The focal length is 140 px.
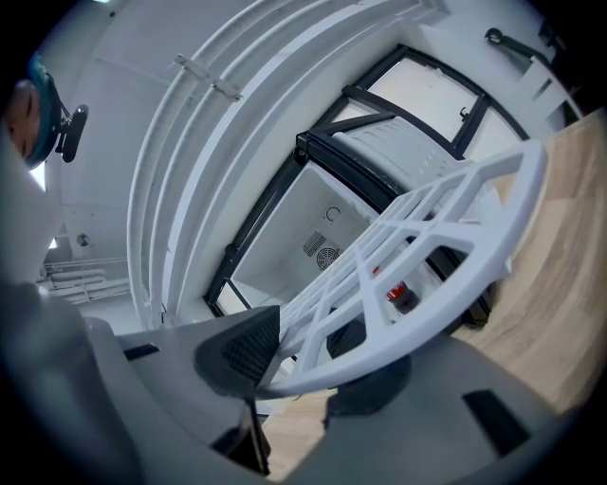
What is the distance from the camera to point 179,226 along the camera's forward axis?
3.026ft

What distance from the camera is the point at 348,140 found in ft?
0.657

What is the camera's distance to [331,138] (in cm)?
20.1

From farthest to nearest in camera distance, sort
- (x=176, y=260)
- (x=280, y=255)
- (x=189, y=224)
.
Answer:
(x=176, y=260) > (x=189, y=224) > (x=280, y=255)

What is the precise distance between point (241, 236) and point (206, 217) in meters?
0.342

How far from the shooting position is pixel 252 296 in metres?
0.375

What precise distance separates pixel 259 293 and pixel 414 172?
0.466 metres

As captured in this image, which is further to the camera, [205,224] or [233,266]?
[205,224]

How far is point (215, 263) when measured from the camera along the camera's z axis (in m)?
1.268

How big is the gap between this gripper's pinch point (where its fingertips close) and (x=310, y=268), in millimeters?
396

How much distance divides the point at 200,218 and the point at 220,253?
0.372 metres

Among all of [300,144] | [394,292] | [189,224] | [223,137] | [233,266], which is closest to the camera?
[300,144]

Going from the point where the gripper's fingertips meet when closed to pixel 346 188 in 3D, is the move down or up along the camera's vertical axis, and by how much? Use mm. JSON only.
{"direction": "up", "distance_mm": 136}

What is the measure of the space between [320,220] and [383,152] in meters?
0.284

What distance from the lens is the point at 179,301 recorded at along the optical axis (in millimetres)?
1364

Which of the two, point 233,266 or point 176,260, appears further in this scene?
point 176,260

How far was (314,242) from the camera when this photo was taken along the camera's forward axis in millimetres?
482

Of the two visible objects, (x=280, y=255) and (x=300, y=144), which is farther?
(x=280, y=255)

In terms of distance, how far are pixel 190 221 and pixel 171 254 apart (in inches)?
15.11

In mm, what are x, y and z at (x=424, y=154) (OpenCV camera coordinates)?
(260, -179, 228)

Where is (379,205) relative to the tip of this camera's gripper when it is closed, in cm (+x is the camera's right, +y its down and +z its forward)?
(11.6, -10.0, 8.3)

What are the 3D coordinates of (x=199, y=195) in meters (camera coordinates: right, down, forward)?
(-0.767, -0.308, 0.892)

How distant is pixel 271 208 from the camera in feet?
0.966

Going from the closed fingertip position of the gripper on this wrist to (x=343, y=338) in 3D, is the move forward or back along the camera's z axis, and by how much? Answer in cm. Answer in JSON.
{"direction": "back", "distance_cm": 2.9}

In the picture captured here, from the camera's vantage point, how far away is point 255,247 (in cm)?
33.9

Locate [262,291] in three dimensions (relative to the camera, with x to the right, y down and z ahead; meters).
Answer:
(-0.126, 0.163, 0.408)

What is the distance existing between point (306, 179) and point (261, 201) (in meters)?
0.912
